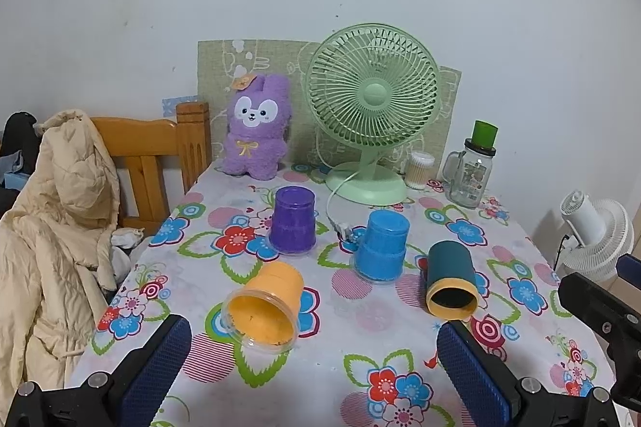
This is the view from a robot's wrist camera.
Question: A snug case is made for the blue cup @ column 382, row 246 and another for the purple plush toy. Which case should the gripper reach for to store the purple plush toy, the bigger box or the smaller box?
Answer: the bigger box

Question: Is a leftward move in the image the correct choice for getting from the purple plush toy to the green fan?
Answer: no

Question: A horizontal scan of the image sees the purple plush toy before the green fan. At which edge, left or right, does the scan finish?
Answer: right

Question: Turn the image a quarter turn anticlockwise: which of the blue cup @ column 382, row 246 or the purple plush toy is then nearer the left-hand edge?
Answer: the purple plush toy

